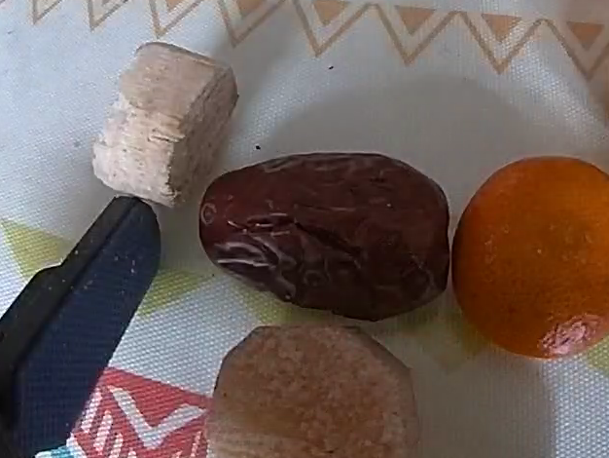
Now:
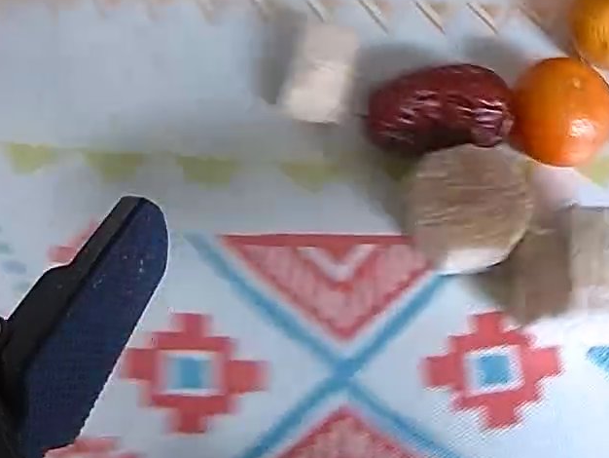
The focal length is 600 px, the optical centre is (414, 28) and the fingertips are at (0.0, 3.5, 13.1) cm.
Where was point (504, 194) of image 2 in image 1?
[356, 436]
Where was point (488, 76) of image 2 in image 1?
[415, 184]
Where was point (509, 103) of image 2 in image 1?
[442, 240]
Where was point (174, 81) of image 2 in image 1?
[24, 112]
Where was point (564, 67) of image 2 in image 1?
[556, 193]
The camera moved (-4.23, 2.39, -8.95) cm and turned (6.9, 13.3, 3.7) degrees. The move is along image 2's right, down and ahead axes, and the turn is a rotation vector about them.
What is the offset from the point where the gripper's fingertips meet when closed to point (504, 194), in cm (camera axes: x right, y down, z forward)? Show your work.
In image 1: (356, 436)
Lens distortion: too large to triangulate
Depth by eye ~ 14.8 cm
Right of the camera = (x - centre x) * depth / focal length = (504 - 414) * 14.8 / 600 = 2.2 cm
Down from the camera = (y - centre y) * depth / focal length = (194 - 28) * 14.8 / 600 = 4.1 cm
From the fingertips = (right, down, depth) - fingertips = (2.2, 4.1, 14.8) - (0.0, 3.5, 13.1) = (2.2, 0.6, 1.7) cm
Between the fingers? maybe
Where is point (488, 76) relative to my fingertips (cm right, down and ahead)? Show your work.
In image 1: (415, 184)
Lens distortion: small
Without the rotation = (415, 184) rotated by (-6.9, -13.3, -3.7) degrees = (284, 274)
Shift in x = 284 - 488 = -204 px
Pixels from centre = 284 - 414 = -130 px
Depth = (focal length * move right - pixels from centre * move ahead) / shift = (600 * (-4.23) - (-130) * (-8.95)) / (-204) = (-2538 - 1163.5) / (-204) = -3701.5 / (-204) = 18.1 cm
Right of the camera = (x - centre x) * depth / focal length = (488 - 414) * 18.1 / 600 = 2.2 cm
Down from the camera = (y - centre y) * depth / focal length = (76 - 28) * 18.1 / 600 = 1.4 cm
From the fingertips = (right, down, depth) - fingertips = (2.2, 1.4, 18.1) - (0.0, 3.5, 13.1) = (2.2, -2.1, 5.0) cm
Between the fingers? no
